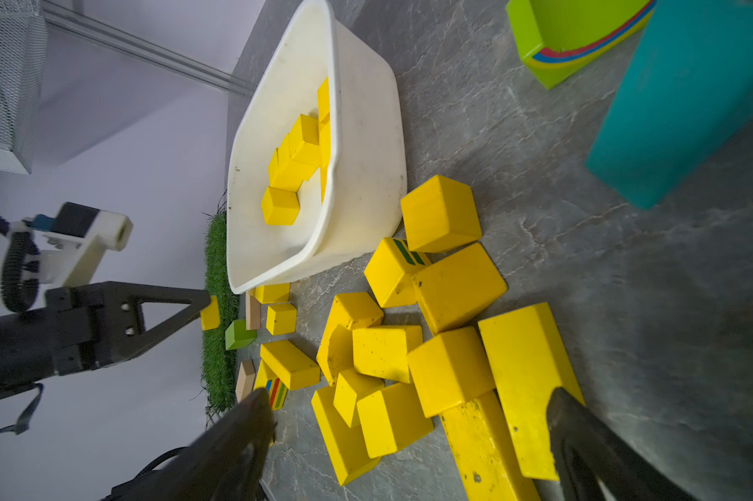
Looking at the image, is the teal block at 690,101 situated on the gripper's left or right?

right

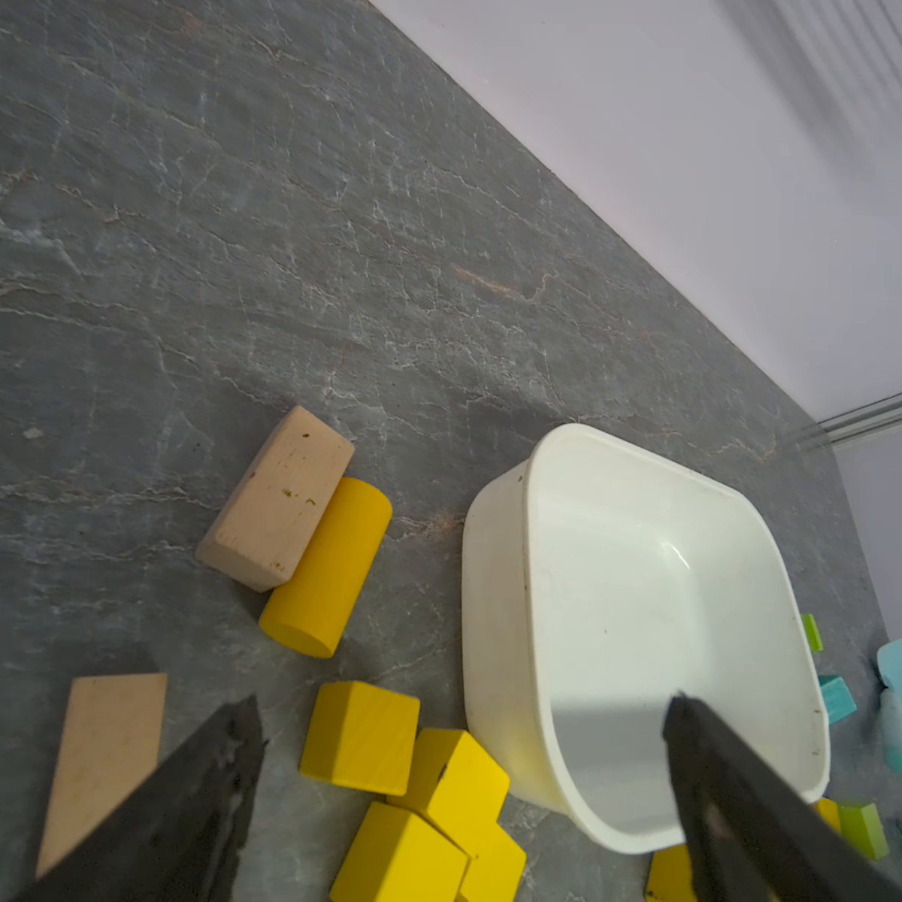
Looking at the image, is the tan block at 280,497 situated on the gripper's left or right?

left

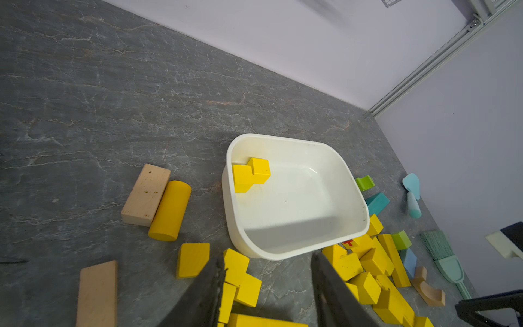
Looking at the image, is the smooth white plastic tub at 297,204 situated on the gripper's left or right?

right

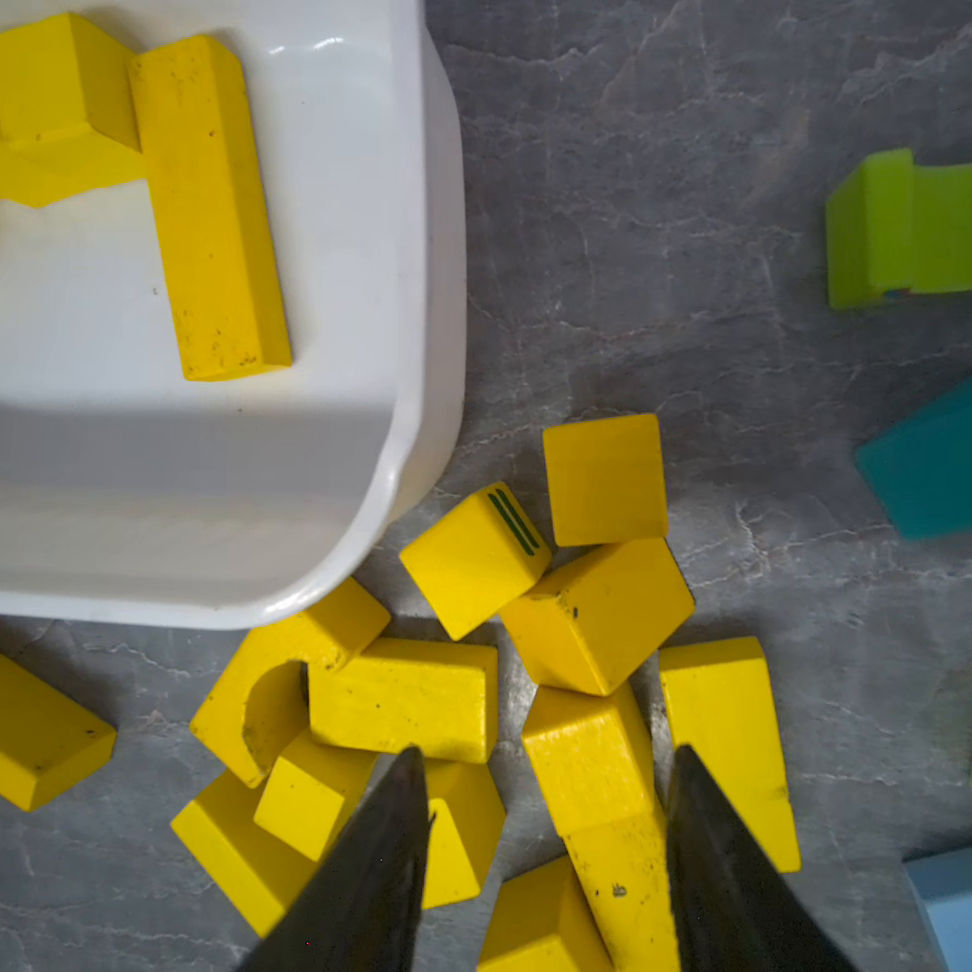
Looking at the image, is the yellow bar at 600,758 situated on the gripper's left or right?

right

